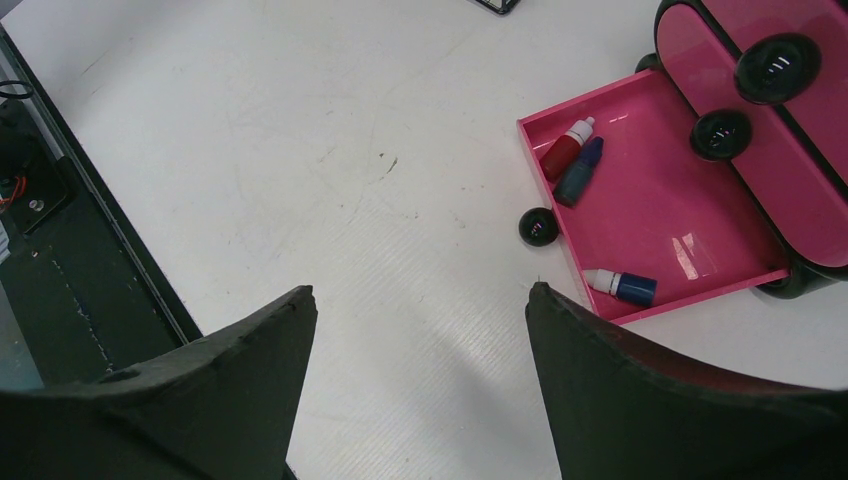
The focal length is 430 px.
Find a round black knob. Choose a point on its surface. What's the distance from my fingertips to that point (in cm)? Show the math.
Where the fingertips would meet: pixel (421, 295), depth ≈ 14.9 cm
Round black knob: pixel (778, 65), depth ≈ 18.9 cm
Forward = object depth − fingertip depth = 18.9 − 14.9 = 4.0 cm
Right of the fingertips ≈ 15.7 cm
Down from the fingertips ≈ -9.6 cm
Distance = √(forward² + right² + down²) = √(4.0² + 15.7² + (-9.6)²) = 18.8 cm
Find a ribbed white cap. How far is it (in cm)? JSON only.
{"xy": [581, 130], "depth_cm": 34.0}
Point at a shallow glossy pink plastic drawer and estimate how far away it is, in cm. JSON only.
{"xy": [666, 224], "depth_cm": 32.1}
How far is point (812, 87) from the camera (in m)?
0.193
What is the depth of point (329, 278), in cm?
38.1
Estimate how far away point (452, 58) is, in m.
0.419
